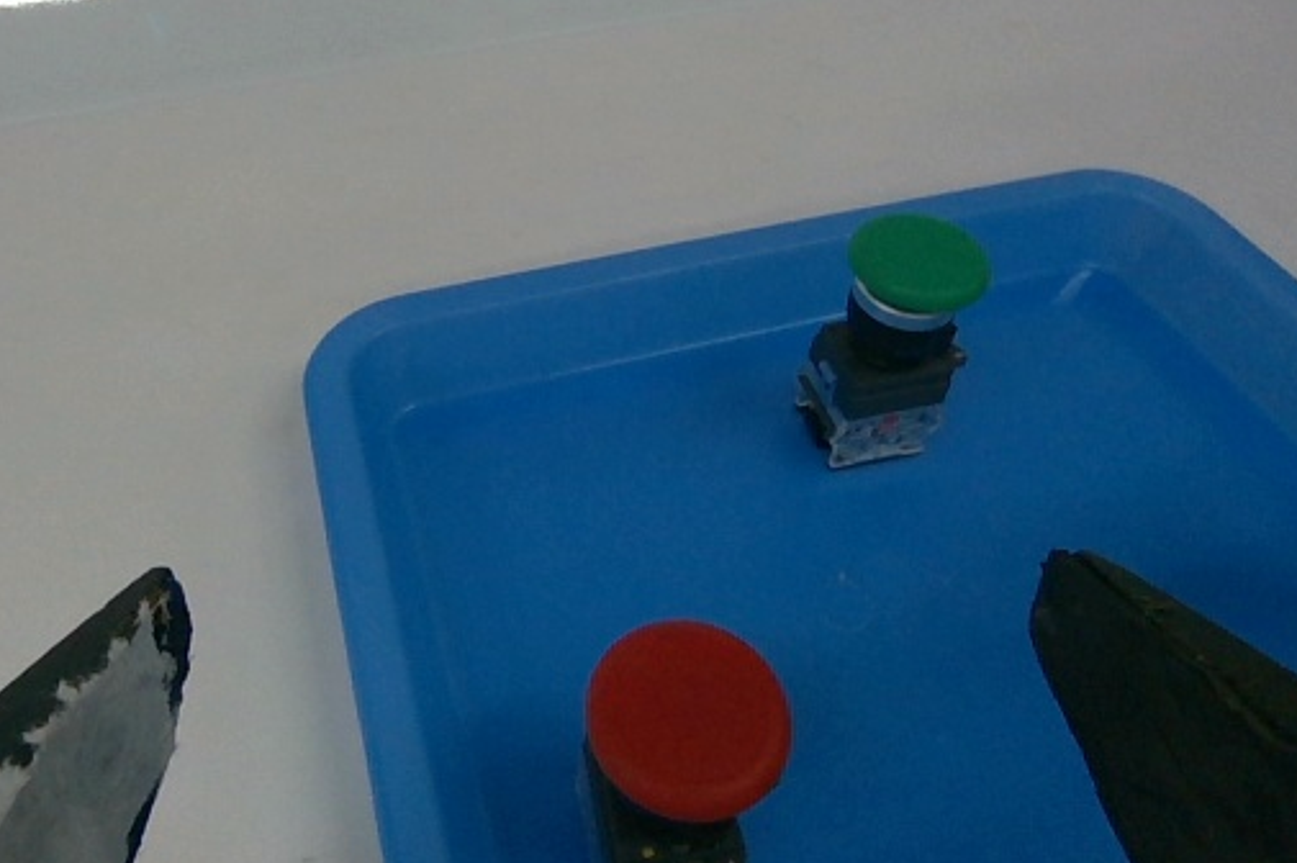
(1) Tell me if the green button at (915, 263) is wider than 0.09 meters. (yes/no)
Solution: No
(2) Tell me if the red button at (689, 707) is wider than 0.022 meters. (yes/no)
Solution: Yes
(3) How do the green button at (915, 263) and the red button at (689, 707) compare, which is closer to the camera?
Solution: red button
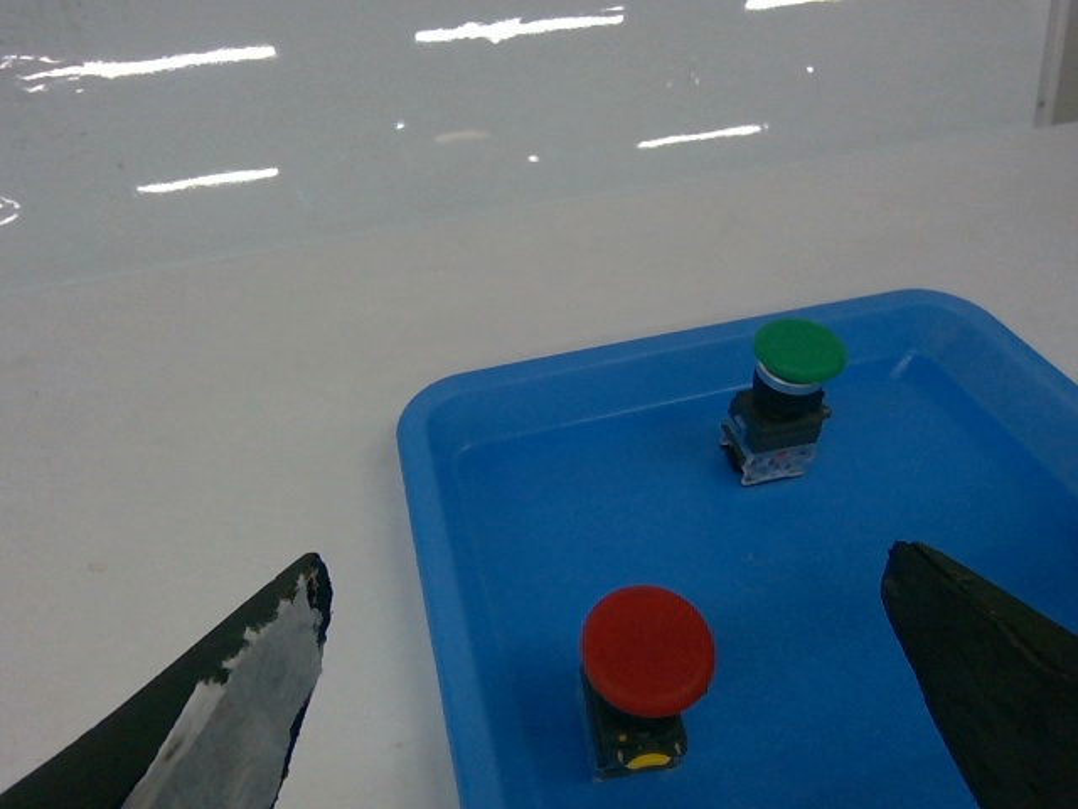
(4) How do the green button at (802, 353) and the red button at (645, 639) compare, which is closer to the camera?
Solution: red button
